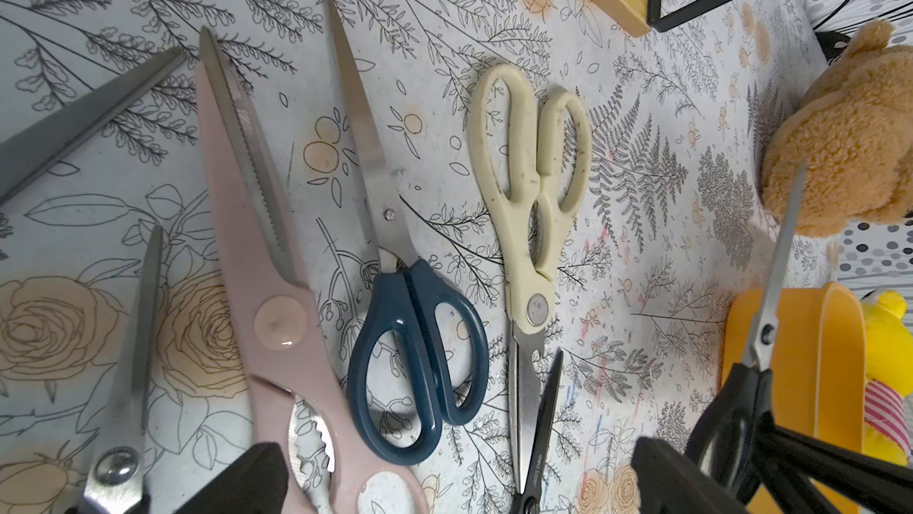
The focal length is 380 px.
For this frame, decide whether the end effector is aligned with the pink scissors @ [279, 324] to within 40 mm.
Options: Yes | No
No
